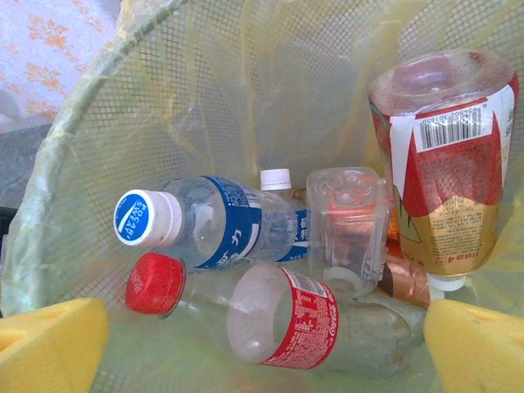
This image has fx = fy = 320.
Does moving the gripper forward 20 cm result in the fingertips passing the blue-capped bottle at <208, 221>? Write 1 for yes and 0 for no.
1

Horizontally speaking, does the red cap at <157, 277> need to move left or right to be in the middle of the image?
right

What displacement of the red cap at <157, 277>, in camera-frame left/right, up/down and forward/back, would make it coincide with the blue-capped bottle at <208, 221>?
2.1 cm right; 2.6 cm up; 2.8 cm forward

